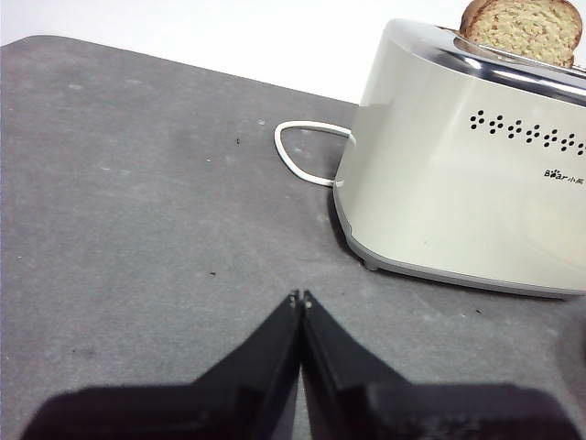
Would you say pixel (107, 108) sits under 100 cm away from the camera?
Yep
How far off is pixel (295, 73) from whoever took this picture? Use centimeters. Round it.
77 cm
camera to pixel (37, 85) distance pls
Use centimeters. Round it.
52 cm
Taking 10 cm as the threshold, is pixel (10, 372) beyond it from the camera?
Yep
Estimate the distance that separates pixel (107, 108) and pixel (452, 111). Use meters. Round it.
0.41 m
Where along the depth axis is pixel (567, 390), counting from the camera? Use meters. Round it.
0.30 m
